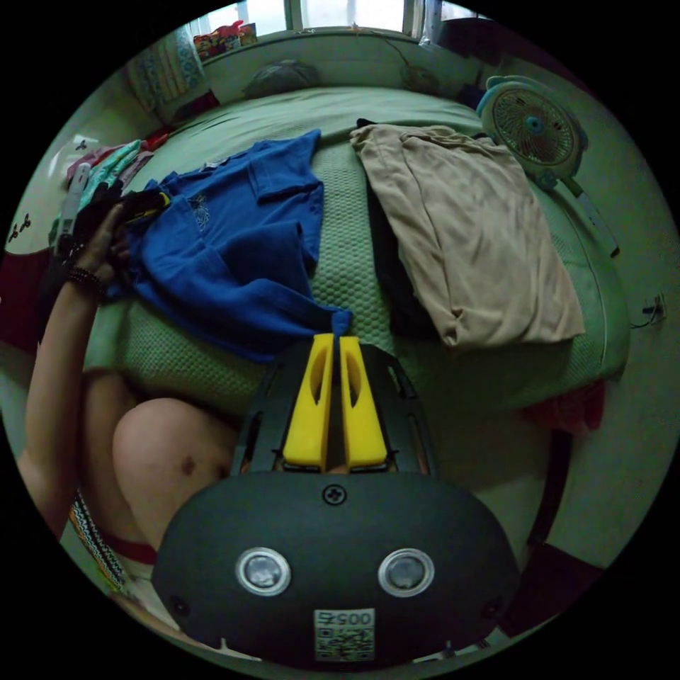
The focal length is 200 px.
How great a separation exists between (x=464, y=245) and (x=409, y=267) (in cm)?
6.4

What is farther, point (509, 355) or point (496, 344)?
point (509, 355)

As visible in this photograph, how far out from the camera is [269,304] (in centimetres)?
18.2

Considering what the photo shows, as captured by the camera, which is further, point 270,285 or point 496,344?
point 270,285

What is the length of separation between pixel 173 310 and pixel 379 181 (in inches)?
11.81

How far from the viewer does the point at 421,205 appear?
172mm

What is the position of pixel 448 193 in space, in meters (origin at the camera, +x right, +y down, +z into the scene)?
(0.127, -0.179, 0.174)

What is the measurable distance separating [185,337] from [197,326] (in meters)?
0.03

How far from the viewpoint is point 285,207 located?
226 millimetres

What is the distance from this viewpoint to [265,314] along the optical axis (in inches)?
7.16

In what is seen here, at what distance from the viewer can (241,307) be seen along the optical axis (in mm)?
178

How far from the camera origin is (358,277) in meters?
0.20

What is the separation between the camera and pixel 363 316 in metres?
0.19

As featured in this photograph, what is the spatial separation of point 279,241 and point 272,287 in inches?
1.94

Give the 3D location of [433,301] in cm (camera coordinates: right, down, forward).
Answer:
(7.6, -3.5, 15.1)

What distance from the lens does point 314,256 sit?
8.00 inches

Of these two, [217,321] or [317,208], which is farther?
[317,208]
